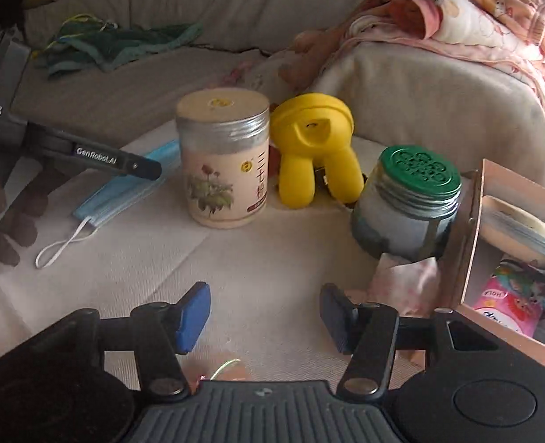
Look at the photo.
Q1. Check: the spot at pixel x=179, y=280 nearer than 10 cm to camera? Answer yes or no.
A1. No

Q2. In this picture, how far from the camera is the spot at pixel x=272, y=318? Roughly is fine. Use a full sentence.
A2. The spot at pixel x=272, y=318 appears at a camera distance of 22 cm.

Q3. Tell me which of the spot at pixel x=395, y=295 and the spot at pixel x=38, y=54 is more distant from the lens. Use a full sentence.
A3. When the spot at pixel x=395, y=295 and the spot at pixel x=38, y=54 are compared by camera distance, the farther is the spot at pixel x=38, y=54.

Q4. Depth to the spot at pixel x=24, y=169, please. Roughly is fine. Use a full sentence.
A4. The spot at pixel x=24, y=169 has a depth from the camera of 20 cm.

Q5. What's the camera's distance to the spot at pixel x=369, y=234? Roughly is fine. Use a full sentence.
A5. In this image, the depth of the spot at pixel x=369, y=234 is roughly 24 cm.

